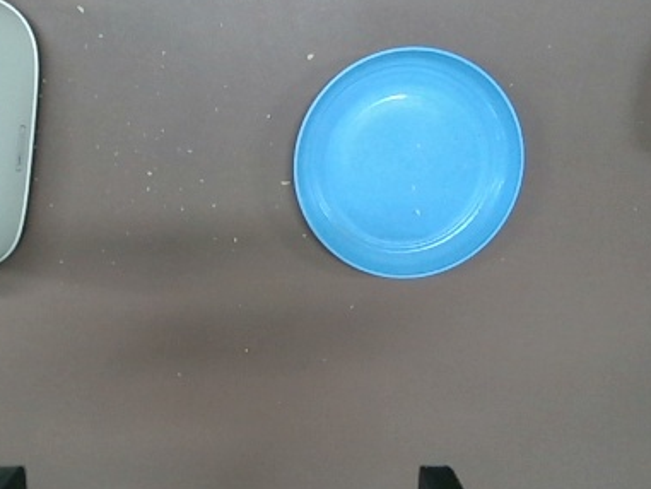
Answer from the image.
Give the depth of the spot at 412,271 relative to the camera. 0.603 metres
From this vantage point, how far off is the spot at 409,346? 0.640 metres
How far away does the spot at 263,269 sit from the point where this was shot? 0.606 metres
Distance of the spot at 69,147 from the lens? 0.559 metres
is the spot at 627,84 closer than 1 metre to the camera Yep
